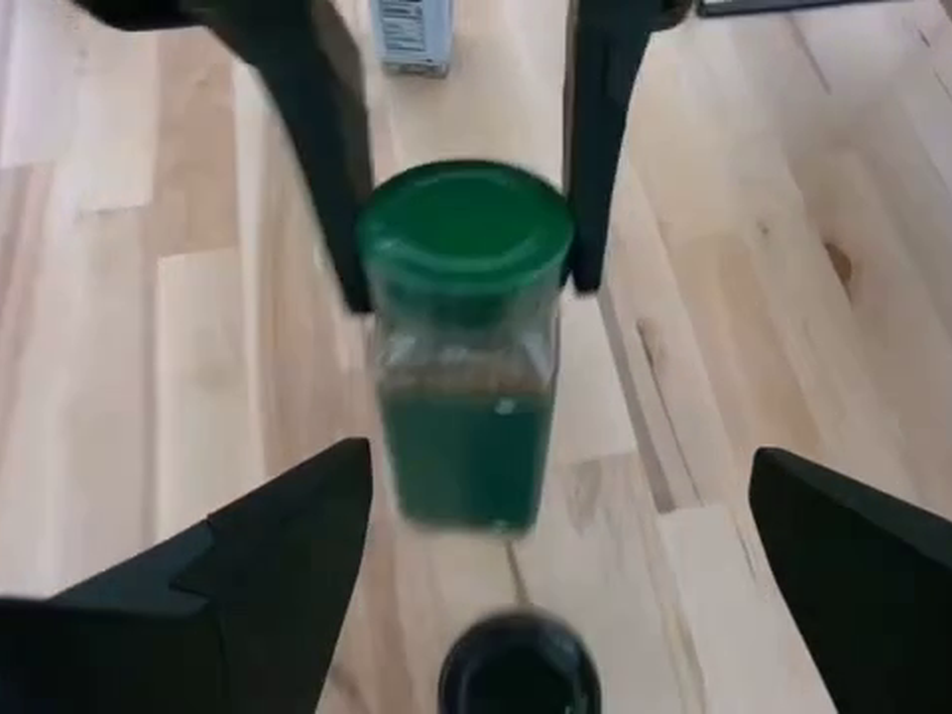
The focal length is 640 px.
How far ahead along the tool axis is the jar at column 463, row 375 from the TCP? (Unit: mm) 24 millimeters
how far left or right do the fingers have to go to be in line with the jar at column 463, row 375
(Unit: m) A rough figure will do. 0.02 meters left
